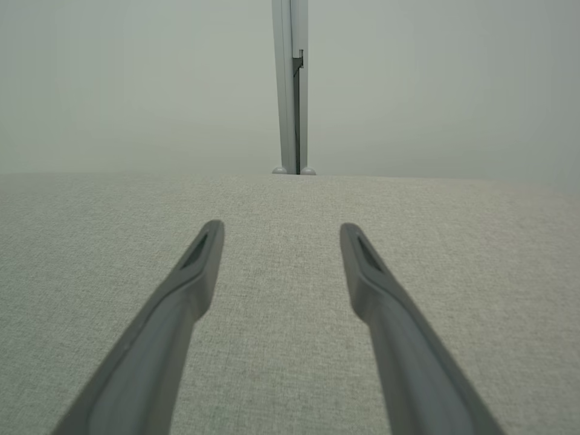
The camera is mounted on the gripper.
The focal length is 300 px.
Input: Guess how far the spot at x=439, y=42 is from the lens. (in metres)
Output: 0.538 meters or so.
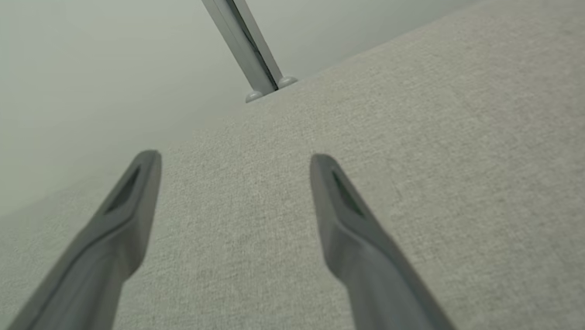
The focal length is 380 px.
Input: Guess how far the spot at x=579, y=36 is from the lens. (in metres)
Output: 0.277 meters or so.
